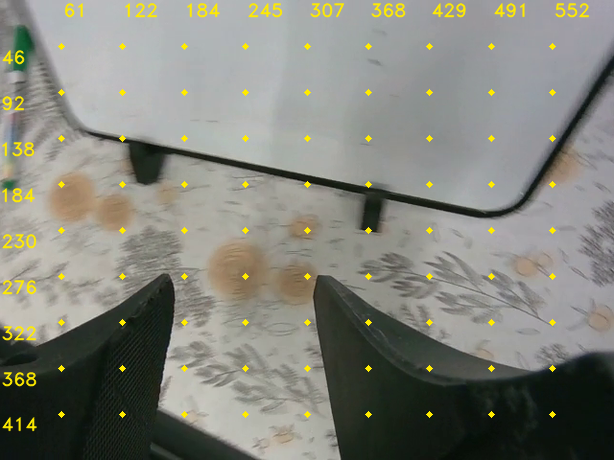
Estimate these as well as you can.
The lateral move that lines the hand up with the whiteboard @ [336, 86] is 5 cm right.
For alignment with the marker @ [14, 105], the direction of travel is left.
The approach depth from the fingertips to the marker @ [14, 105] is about 22 cm.
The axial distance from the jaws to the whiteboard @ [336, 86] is 11 cm.
